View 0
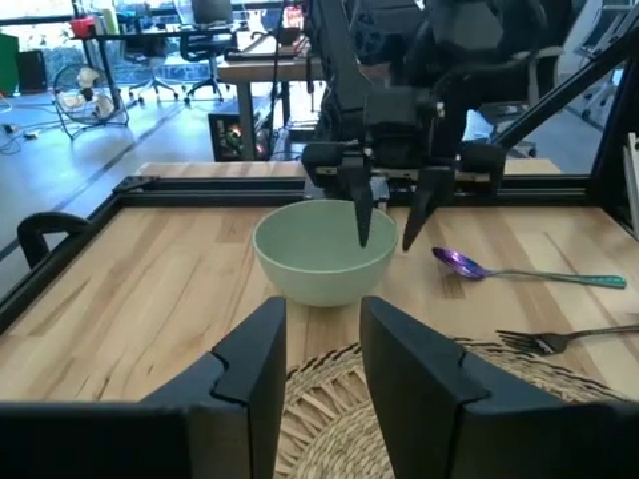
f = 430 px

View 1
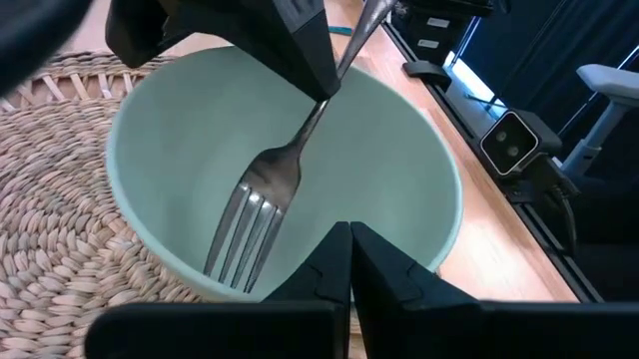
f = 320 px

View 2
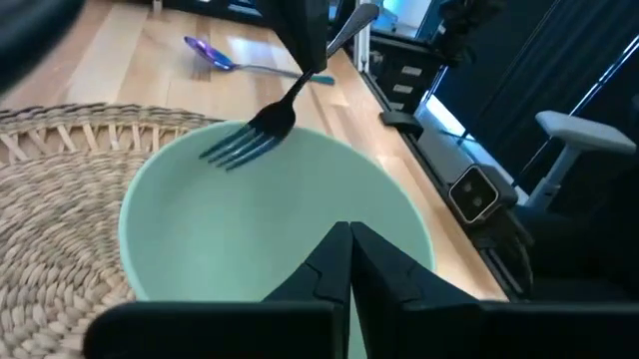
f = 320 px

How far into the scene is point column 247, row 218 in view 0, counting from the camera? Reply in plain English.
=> That's 25.4 in.
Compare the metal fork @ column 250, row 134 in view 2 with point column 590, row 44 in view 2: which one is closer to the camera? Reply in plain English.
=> The metal fork @ column 250, row 134 in view 2 is closer to the camera.
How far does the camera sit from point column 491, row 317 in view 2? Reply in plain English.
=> Approximately 1.4 in.
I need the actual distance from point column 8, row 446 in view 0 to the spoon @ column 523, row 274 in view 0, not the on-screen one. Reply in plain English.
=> roughly 21.3 in
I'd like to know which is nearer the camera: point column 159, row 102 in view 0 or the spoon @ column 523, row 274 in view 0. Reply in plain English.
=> That's the spoon @ column 523, row 274 in view 0.
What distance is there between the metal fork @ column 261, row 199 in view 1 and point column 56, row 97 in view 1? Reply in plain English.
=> Roughly 8.1 in.
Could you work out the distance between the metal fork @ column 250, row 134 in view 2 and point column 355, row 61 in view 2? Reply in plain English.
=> Approximately 15.8 in.
